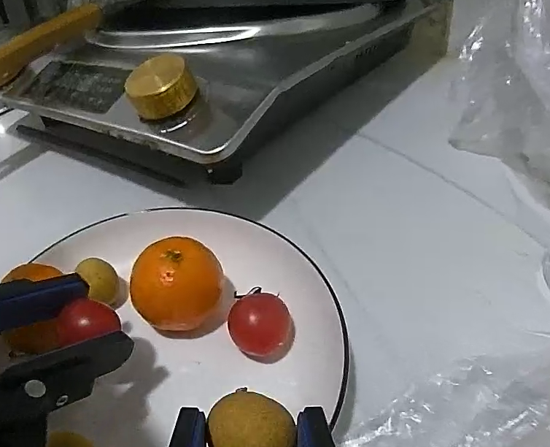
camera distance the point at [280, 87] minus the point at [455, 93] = -6.7 cm
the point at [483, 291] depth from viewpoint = 23.3 cm
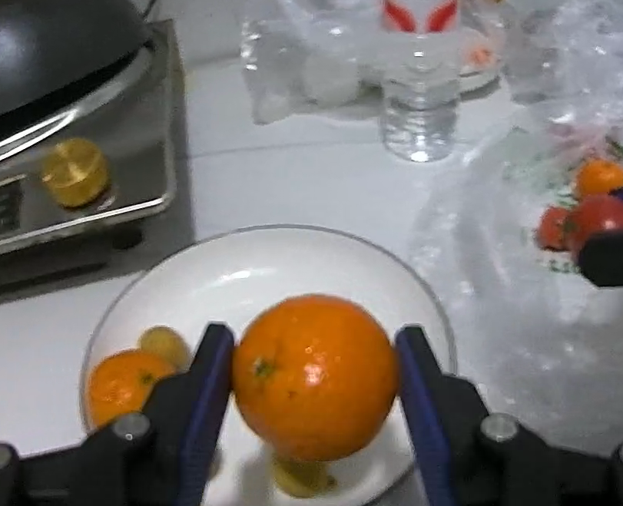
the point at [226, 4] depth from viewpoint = 58.4 cm
